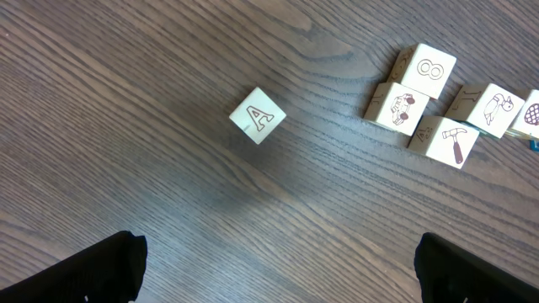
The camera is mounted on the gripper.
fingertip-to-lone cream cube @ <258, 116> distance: 0.11 m
